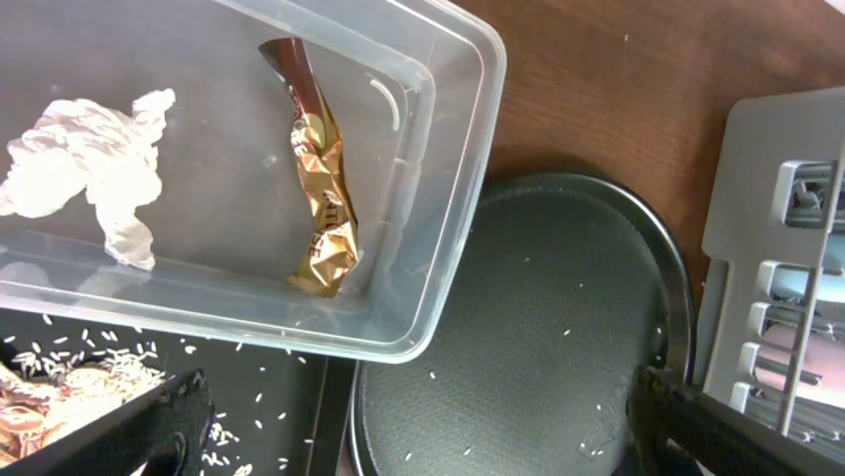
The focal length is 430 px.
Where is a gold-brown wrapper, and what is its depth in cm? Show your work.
Pixel: (330, 259)
Endpoints: (295, 38), (328, 296)
Size in pixels = sqrt((328 - 295)^2 + (296 - 38)^2) = 260 px
Physical size ≈ 15.8 cm
Distance from the camera = focal length * physical size / size in pixels = 430 * 15.8 / 260 = 26.1 cm
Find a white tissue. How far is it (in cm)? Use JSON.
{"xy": [86, 150], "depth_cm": 21.1}
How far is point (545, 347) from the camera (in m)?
0.390
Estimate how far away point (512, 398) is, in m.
0.382
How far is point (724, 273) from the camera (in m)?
0.443
